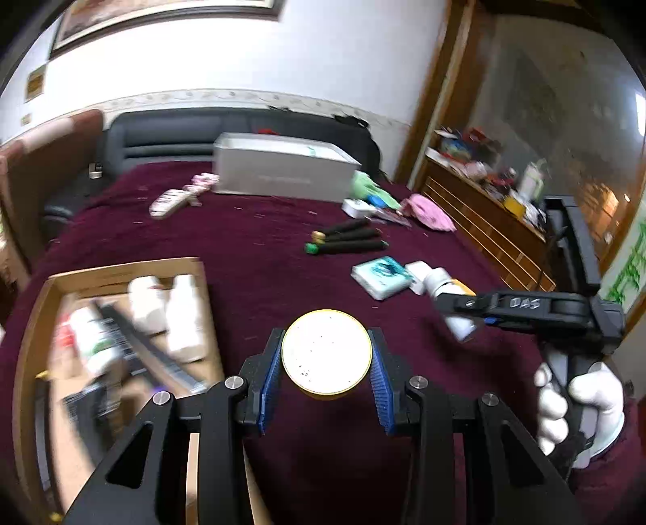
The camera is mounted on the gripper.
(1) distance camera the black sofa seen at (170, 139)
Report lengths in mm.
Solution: ~1014 mm
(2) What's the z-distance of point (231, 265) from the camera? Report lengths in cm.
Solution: ~29.7 cm
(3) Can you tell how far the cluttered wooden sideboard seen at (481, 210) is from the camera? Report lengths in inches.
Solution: ~36.8 in
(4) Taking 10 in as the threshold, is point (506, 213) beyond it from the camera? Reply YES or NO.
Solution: YES
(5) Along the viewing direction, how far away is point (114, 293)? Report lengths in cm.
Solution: ~20.2 cm
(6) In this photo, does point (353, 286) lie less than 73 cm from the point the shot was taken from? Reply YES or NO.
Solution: YES
